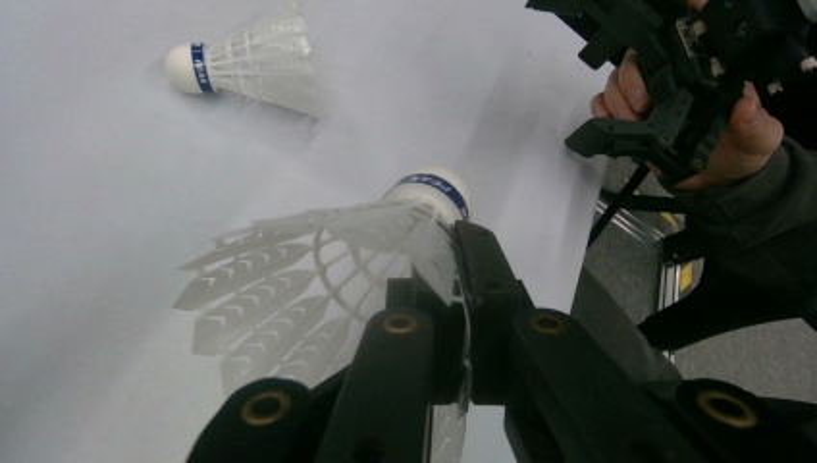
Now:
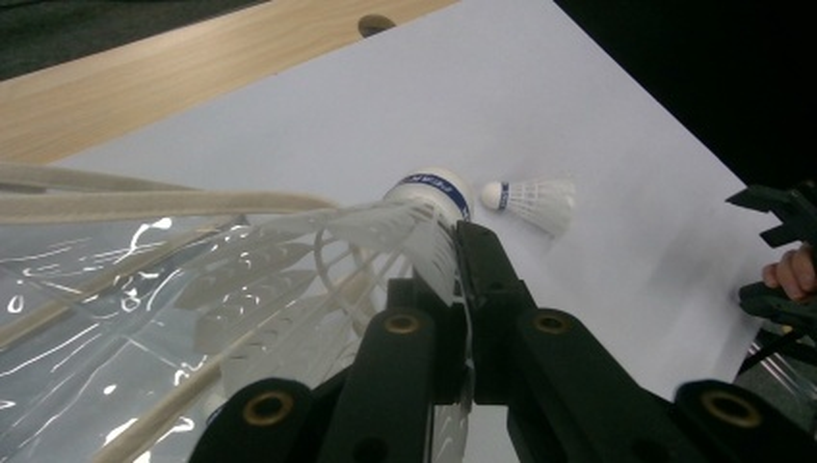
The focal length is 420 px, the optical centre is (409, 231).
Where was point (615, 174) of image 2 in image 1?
[398, 22]
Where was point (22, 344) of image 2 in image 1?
out of view
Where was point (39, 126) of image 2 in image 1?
out of view
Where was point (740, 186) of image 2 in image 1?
[554, 20]
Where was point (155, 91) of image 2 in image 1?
out of view
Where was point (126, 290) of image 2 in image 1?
out of view
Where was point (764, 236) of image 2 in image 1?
[582, 56]
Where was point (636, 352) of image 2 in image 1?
hidden
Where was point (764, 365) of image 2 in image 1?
[614, 222]
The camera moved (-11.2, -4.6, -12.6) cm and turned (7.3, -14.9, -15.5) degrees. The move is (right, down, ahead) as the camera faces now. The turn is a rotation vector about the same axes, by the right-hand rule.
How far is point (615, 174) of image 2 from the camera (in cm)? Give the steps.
Match in image 1: (398, 22)
Lens distortion: small
With the camera's turn undone = (398, 22) rotated by (-7.3, 14.9, 15.5) degrees = (555, 97)
Disparity in y = 97 − 174 = -77 px
Pixels from centre = 97 − 231 = -134 px
Depth = (focal length × move down − pixels from centre × move ahead) / disparity = (420 × (-4.6) − (-134) × (-12.6)) / (-77) = (-1932 − 1688.4) / (-77) = -3620.4 / (-77) = 47.0 cm
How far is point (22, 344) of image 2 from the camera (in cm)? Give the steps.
Match in image 1: out of view, so can't triangulate
Estimated depth ≈ 25.7 cm
